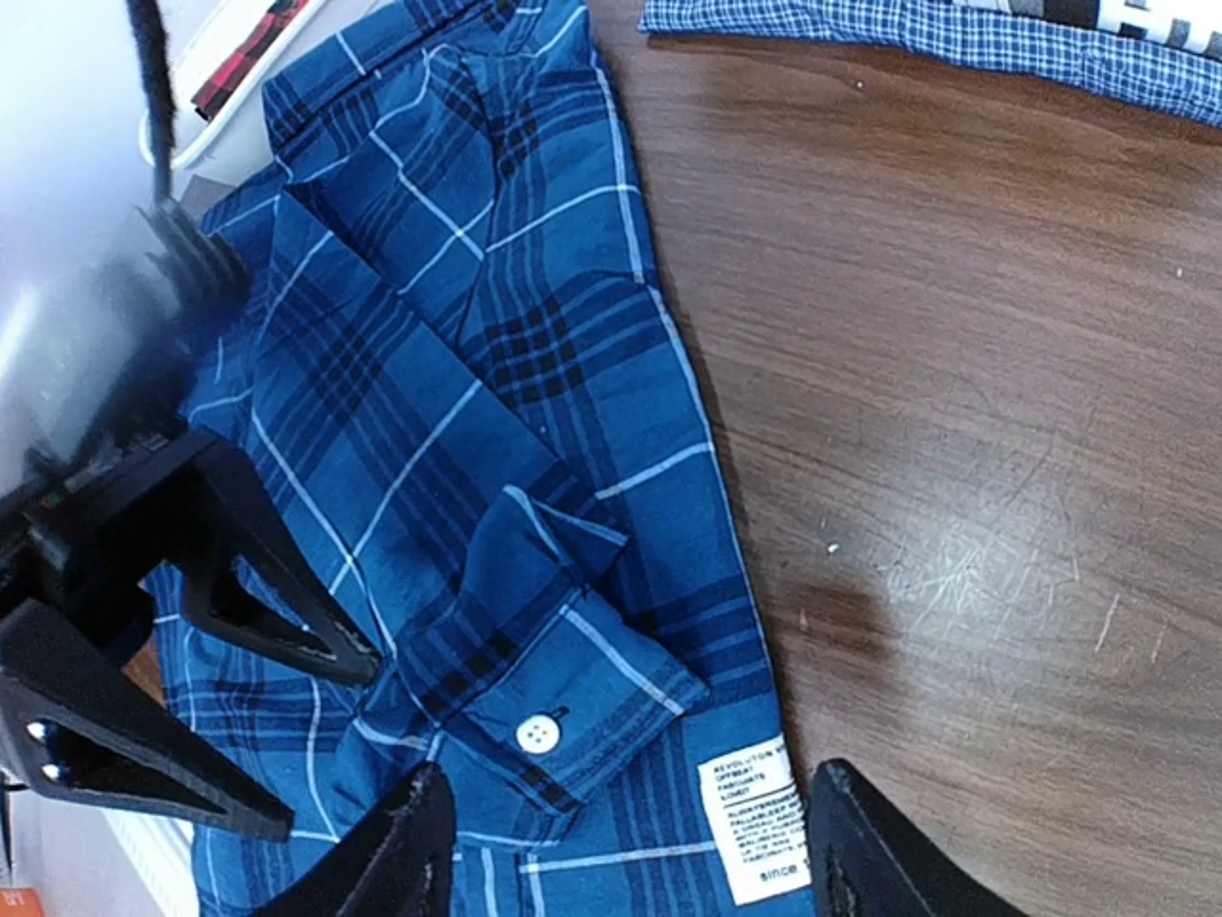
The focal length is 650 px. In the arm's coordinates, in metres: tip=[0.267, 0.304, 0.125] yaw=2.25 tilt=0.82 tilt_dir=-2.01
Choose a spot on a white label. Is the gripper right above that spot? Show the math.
White label: at (760, 816)
Going straight down, the gripper lands at: (772, 726)
Offset right in the image ≈ -0.003 m
Offset up in the image ≈ -0.028 m
Image right, in the arm's axes = (cos(yaw), sin(yaw)) = (cos(2.25), sin(2.25)) = (-0.628, 0.778)
Image up, in the arm's axes = (-sin(yaw), cos(yaw)) = (-0.778, -0.628)
Move = offset right × image right + offset up × image up = -0.003 × (-0.628, 0.778) + (-0.028) × (-0.778, -0.628) = (0.024, 0.015) m
New position = tip + move = (0.267, 0.304) + (0.024, 0.015) = (0.291, 0.319) m
Distance to move = √(0.024² + 0.015²) = 0.028 m
Lined up (within 0.02 m)? 0.028 ≥ 0.02, so no
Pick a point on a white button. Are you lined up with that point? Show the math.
White button: at (539, 730)
Going straight down, the gripper lands at: (772, 726)
Offset right in the image ≈ -0.065 m
Offset up in the image ≈ 0.000 m
Image right, in the arm's axes = (cos(yaw), sin(yaw)) = (cos(2.25), sin(2.25)) = (-0.628, 0.778)
Image up, in the arm's axes = (-sin(yaw), cos(yaw)) = (-0.778, -0.628)
Move = offset right × image right + offset up × image up = -0.065 × (-0.628, 0.778) + 0.000 × (-0.778, -0.628) = (0.041, -0.051) m
New position = tip + move = (0.267, 0.304) + (0.041, -0.051) = (0.308, 0.253) m
Distance to move = √(0.041² + (-0.051)²) = 0.065 m
Lined up (within 0.02 m)? 0.065 ≥ 0.02, so no
